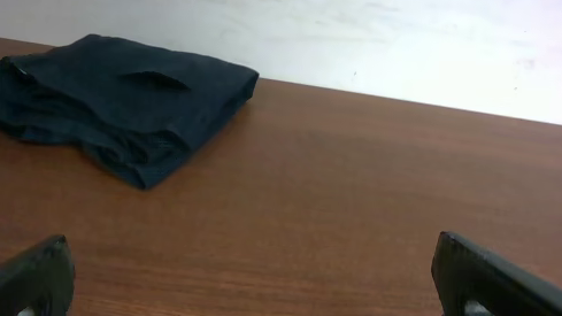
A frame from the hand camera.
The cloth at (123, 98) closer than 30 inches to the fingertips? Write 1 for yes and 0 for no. 1
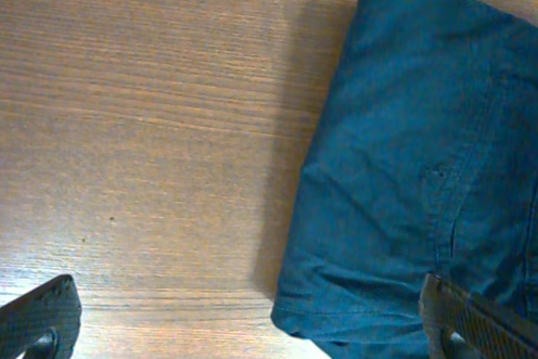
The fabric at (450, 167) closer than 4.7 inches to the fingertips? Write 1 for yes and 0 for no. 0
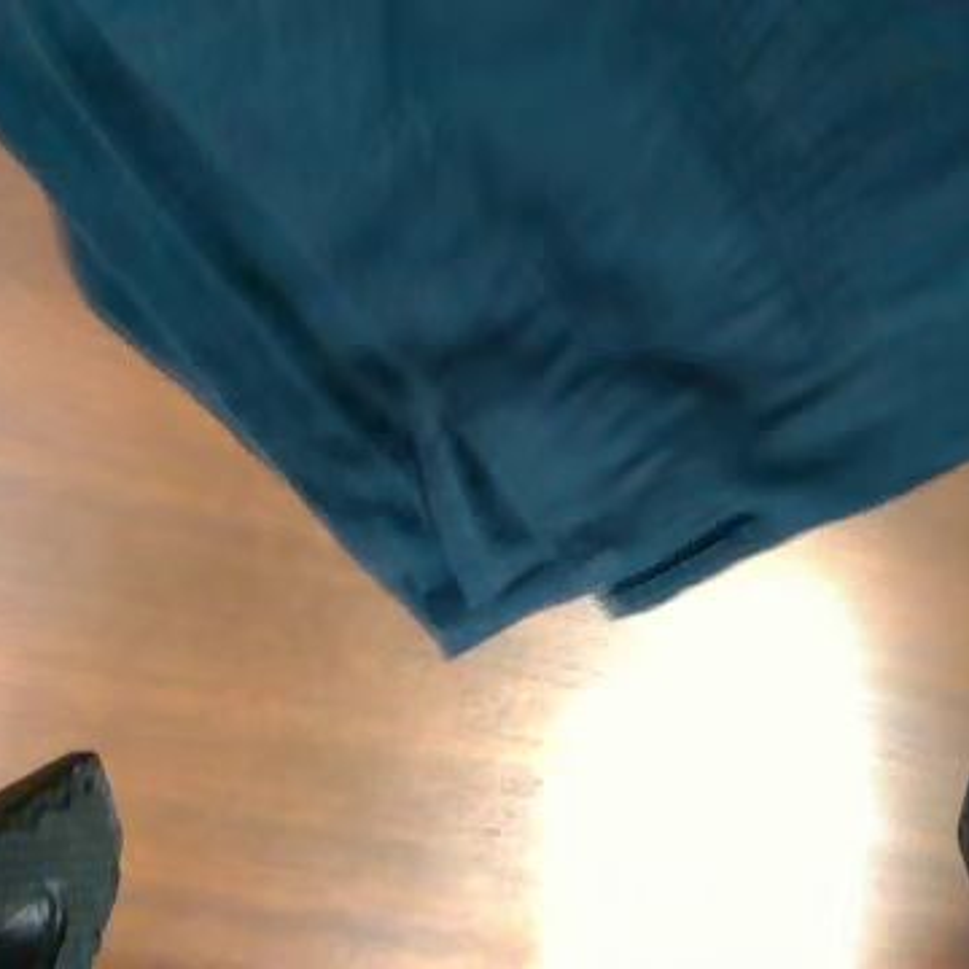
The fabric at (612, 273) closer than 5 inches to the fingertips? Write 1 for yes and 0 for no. 0
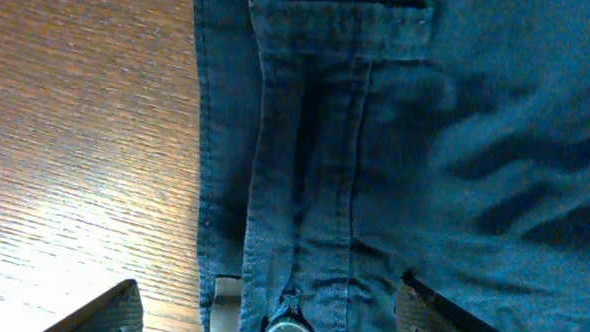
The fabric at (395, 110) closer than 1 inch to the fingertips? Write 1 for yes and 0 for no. 0
